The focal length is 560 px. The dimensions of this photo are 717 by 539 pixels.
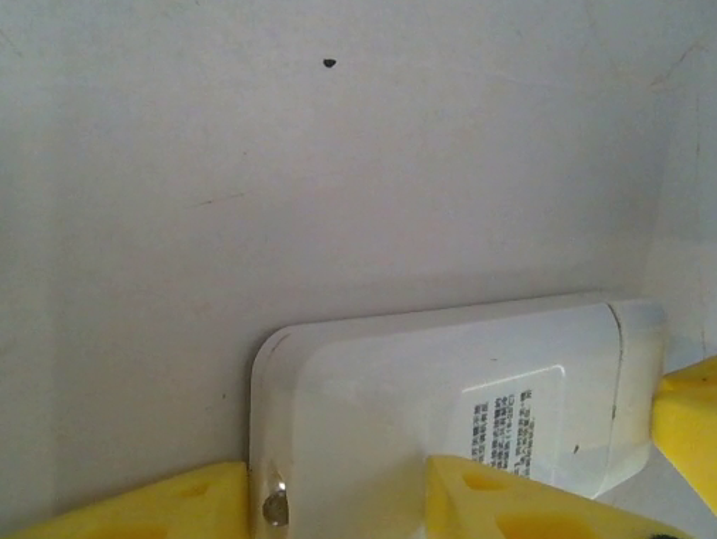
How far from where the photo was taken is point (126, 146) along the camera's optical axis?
0.070 metres

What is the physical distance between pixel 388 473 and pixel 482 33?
0.085m

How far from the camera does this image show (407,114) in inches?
4.00

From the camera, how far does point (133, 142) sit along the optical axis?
70mm

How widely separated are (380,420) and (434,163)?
0.164 ft

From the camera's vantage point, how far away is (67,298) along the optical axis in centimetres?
6.7

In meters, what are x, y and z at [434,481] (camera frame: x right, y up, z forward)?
(0.011, -0.032, 0.085)

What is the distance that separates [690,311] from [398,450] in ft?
0.531

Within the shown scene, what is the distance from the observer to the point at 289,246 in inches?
3.46

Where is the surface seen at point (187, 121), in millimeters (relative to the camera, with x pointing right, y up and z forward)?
(-23, 20, 75)

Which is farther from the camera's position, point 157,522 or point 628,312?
point 628,312

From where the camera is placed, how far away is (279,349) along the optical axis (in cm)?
8.4

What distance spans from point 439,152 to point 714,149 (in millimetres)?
143

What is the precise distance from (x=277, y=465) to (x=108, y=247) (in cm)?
3.8

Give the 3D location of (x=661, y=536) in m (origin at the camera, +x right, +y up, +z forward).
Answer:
(0.035, -0.031, 0.065)

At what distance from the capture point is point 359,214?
0.097 meters

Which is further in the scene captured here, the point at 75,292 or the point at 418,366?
the point at 418,366

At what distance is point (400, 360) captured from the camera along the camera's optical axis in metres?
0.089

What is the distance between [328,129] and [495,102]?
1.76 inches

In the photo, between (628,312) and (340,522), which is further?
(628,312)

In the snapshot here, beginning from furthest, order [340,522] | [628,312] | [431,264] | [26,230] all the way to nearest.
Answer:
[628,312] → [431,264] → [340,522] → [26,230]

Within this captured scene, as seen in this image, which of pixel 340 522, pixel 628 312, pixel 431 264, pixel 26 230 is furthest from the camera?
pixel 628 312

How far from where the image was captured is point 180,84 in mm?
73
